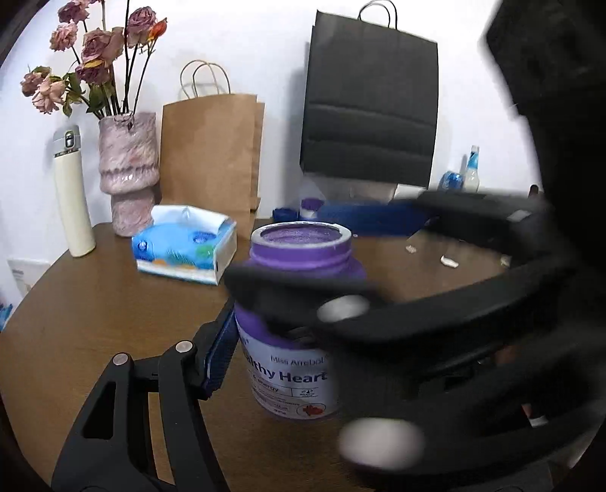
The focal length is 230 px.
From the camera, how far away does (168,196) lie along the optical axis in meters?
0.404

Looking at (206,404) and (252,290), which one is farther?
(206,404)

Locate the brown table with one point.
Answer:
[94,310]

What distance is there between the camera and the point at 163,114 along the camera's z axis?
35.4cm

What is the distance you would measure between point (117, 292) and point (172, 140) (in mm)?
292

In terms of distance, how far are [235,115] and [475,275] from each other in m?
0.540

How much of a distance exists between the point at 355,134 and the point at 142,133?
37.4 cm

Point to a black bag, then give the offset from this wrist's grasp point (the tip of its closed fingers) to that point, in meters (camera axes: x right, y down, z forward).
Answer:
(370, 114), offset (0.119, -0.251, 0.212)

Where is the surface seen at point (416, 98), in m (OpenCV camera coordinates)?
(0.209, -0.259, 0.330)

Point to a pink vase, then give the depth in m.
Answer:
(127, 170), 0.312 m

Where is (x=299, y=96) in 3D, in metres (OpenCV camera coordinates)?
(-0.004, -0.298, 0.414)

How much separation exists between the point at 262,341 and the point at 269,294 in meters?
0.028

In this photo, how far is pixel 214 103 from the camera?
343mm

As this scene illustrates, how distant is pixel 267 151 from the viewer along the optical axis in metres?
0.459

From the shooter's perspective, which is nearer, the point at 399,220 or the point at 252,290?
the point at 252,290

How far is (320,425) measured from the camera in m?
0.138

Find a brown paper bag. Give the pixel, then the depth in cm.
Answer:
[212,154], 37.2 cm

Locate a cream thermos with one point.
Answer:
(74, 196)

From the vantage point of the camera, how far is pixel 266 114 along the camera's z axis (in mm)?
421

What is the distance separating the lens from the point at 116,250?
32.2cm

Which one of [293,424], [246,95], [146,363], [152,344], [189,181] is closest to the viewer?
[146,363]

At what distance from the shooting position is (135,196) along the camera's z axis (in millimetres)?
350

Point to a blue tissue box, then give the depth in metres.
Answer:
[186, 250], 0.263 metres
